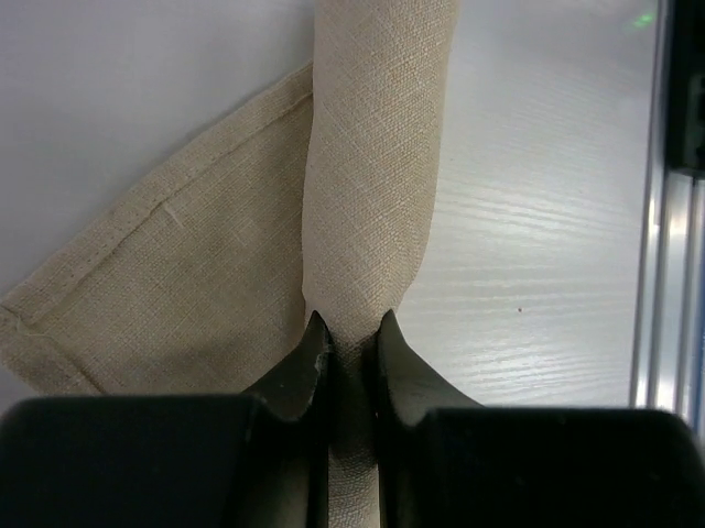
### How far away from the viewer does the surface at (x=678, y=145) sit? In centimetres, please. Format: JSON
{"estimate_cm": 24.8}

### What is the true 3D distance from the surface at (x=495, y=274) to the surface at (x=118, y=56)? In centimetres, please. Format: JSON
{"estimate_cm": 16.4}

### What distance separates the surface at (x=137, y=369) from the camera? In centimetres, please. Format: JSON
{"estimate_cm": 13.1}

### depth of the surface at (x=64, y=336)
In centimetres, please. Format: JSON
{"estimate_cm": 12.3}

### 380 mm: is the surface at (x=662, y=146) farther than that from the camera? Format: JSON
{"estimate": false}

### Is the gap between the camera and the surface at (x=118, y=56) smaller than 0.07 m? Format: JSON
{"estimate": false}

